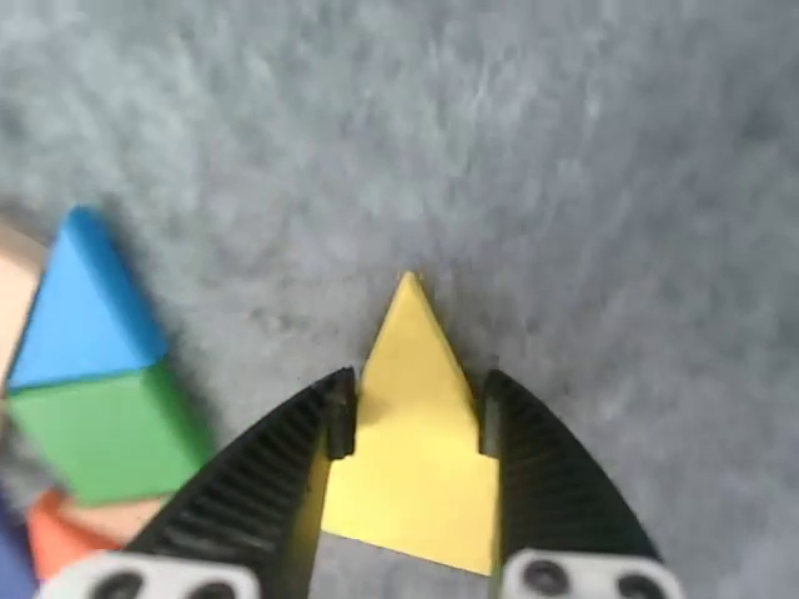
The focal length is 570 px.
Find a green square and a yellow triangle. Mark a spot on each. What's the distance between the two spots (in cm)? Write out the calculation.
Green square: pixel (120, 437), depth ≈ 12.9 cm
Yellow triangle: pixel (415, 493), depth ≈ 13.2 cm
Offset in the image plane ≈ 6.8 cm
Depth offset = 13.2 − 12.9 = 0.3 cm
Distance = √(offset in the image plane² + depth offset²) = √(6.8² + 0.3²) = 6.8 cm
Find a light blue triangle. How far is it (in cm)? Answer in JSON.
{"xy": [90, 330], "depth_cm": 11.6}
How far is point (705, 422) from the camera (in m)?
0.128
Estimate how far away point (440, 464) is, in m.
0.126
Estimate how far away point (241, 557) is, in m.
0.077
